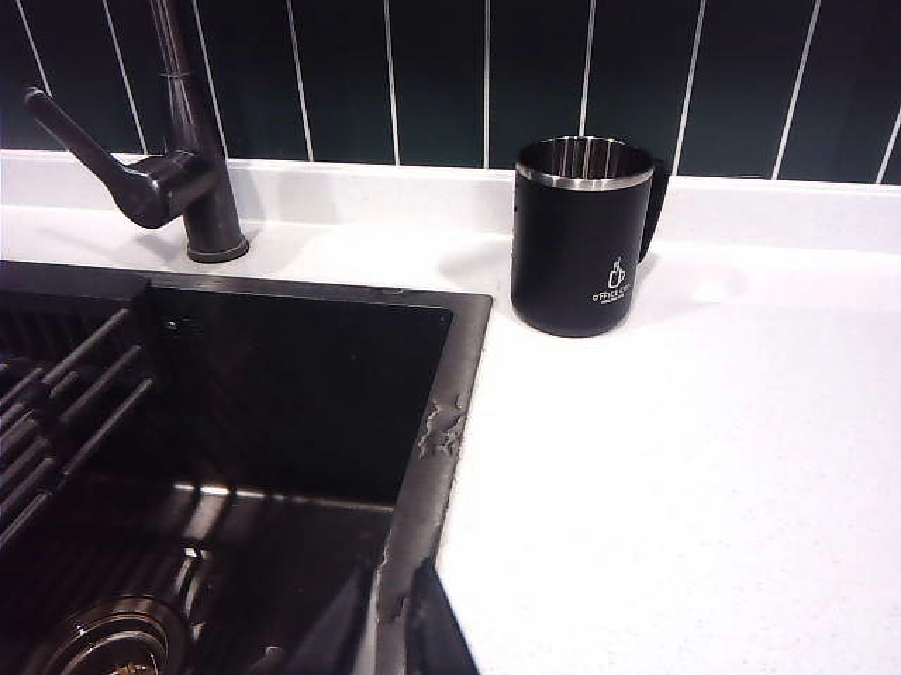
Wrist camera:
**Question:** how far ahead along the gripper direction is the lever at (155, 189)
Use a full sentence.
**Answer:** The forward offset of the lever at (155, 189) from the gripper's fingertips along the gripper's pointing direction is 35.7 cm.

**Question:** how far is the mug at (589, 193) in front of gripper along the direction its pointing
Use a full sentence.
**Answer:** Ignoring sideways offset, the mug at (589, 193) is ahead of the fingertips along the approach axis by 29.3 cm.

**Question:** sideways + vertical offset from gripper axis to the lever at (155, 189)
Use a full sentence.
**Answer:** To line the gripper up with the lever at (155, 189) in its own frame, it should move 20.4 cm left and 6.2 cm down.

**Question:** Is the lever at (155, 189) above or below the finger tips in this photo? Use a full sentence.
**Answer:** In the photo, the lever at (155, 189) is above the finger tips.

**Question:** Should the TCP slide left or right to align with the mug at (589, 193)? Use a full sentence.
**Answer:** The side of the gripper that the mug at (589, 193) is on is the right.

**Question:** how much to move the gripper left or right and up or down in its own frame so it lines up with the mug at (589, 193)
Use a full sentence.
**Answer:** To center the mug at (589, 193) on the tool axis, the gripper moves 7.7 cm right and 4.0 cm down.

